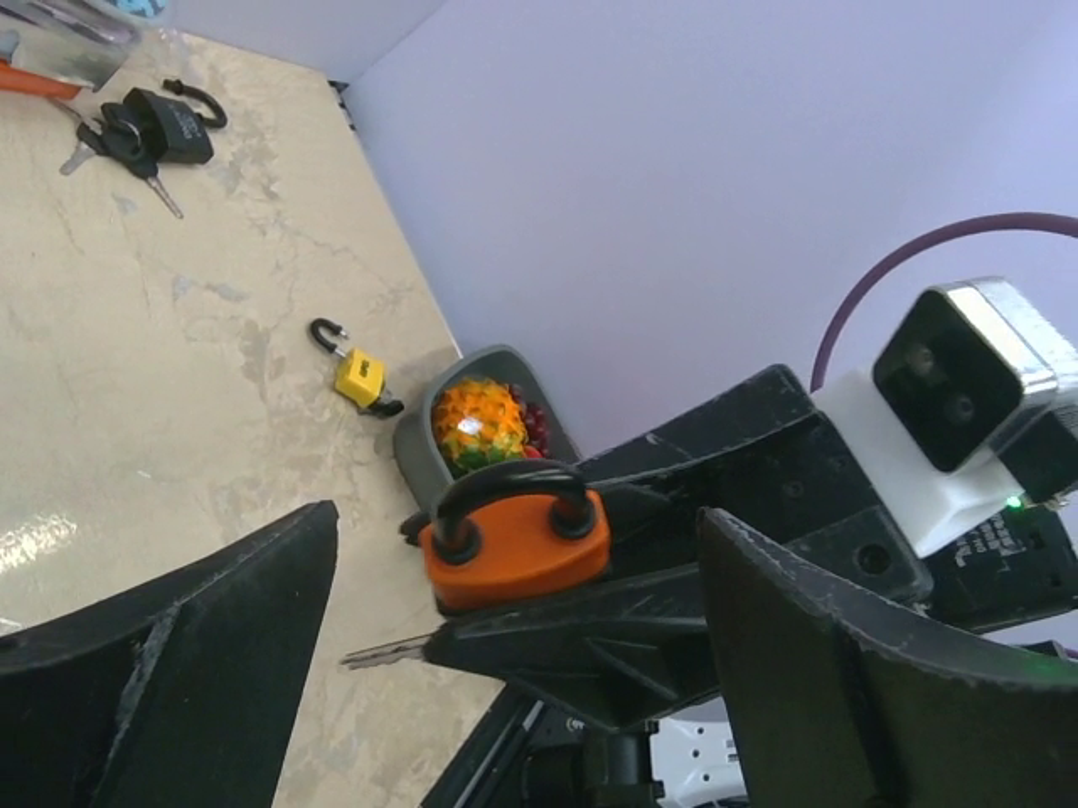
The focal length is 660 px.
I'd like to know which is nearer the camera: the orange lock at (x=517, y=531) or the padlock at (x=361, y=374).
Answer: orange lock
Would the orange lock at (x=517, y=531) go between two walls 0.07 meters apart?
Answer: Yes
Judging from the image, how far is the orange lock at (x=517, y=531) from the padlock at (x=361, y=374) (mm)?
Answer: 497
